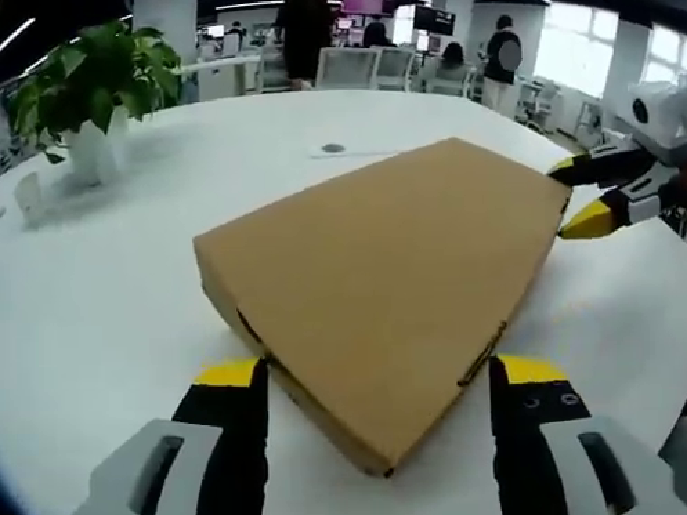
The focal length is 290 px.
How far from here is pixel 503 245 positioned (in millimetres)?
151

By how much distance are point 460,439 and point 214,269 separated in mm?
179

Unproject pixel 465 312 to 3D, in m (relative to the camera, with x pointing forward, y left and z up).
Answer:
(0.117, -0.052, -0.025)

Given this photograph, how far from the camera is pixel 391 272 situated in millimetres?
134

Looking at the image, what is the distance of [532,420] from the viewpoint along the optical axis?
0.061 m

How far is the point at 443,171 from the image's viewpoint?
0.720ft

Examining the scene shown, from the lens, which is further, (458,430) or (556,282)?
(556,282)

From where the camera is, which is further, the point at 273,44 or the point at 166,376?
the point at 273,44

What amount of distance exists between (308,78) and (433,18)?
2.027 m

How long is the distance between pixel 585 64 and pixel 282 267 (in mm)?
5788

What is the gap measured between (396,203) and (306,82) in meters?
2.338

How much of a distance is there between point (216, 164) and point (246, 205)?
0.516 feet

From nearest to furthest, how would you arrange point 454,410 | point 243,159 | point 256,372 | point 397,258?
point 256,372
point 397,258
point 454,410
point 243,159

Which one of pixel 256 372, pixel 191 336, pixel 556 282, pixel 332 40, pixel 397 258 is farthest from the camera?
pixel 332 40

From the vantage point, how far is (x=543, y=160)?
0.522 m

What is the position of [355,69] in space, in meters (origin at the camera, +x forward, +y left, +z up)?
(1.798, -0.054, 1.347)

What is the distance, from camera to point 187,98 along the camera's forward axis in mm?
3608

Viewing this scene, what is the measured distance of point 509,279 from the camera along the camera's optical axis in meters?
0.129

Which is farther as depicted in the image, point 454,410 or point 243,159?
point 243,159

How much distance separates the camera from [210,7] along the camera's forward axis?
4.073m

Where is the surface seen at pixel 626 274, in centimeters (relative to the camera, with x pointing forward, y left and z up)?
(25.3, -37.5, -3.4)

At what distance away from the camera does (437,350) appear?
0.343 ft

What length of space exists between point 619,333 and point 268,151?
57.3cm
